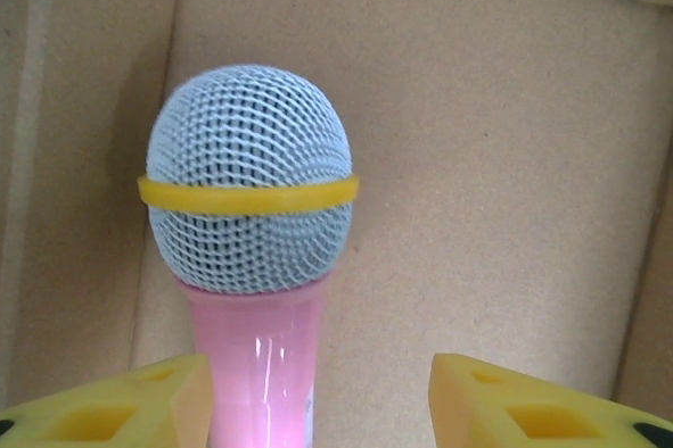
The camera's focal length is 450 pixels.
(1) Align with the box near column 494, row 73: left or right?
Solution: My answer: right.
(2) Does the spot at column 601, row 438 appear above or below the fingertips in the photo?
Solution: The spot at column 601, row 438 appears below the fingertips in the photo.
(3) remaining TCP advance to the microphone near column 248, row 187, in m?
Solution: The microphone near column 248, row 187 is 0.011 m ahead.
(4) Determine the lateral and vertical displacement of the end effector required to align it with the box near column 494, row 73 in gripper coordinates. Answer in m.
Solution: Go 0.054 m to the right and 0.051 m up.
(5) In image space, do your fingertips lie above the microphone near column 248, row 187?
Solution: No.
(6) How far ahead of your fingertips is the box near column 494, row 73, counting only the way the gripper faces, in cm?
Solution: Estimated 7.5 cm.
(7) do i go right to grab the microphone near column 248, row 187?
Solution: no
